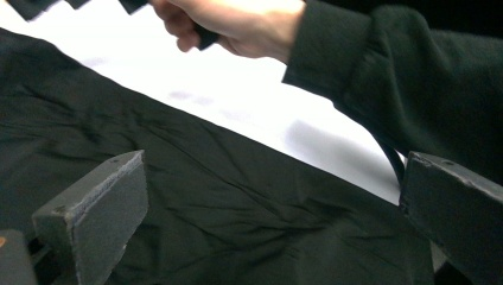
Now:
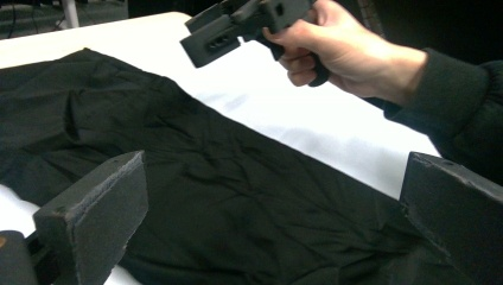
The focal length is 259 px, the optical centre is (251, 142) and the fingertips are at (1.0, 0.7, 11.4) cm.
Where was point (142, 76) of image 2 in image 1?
[6, 37]
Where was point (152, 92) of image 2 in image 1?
[18, 56]
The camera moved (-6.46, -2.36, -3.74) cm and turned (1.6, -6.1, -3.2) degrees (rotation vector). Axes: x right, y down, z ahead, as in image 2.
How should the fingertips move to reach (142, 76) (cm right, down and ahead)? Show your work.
Same point in image 1: (6, 37)
Lens distortion: small
Without the rotation = (6, 37) rotated by (-1.6, 6.1, 3.2) degrees = (61, 42)
Disparity in x = 61 − 142 = -81 px
Pixels from centre = 61 − 251 = -190 px
Depth = (focal length × move right − pixels from centre × move ahead) / disparity = (259 × (-6.46) − (-190) × (-3.74)) / (-81) = (-1673.14 − 710.6) / (-81) = -2383.74 / (-81) = 29.4 cm
Right of the camera ≈ -12.5 cm
Down from the camera ≈ -7.6 cm
From the fingertips = (right, down, depth) − fingertips = (-12.5, -7.6, 29.4) − (1.0, 0.7, 11.4) = (-13.5, -8.3, 18.0) cm
Between the fingers? no
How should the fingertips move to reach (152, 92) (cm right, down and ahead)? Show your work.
Same point in image 1: (18, 56)
Lens distortion: small
Without the rotation = (18, 56) rotated by (-1.6, 6.1, 3.2) degrees = (70, 60)
Disparity in x = 70 − 152 = -82 px
Pixels from centre = 70 − 251 = -181 px
Depth = (focal length × move right − pixels from centre × move ahead) / disparity = (259 × (-6.46) − (-181) × (-3.74)) / (-82) = (-1673.14 − 676.94) / (-82) = -2350.08 / (-82) = 28.7 cm
Right of the camera ≈ -11.1 cm
Down from the camera ≈ -5.7 cm
From the fingertips = (right, down, depth) − fingertips = (-11.1, -5.7, 28.7) − (1.0, 0.7, 11.4) = (-12.1, -6.4, 17.3) cm
Between the fingers? no
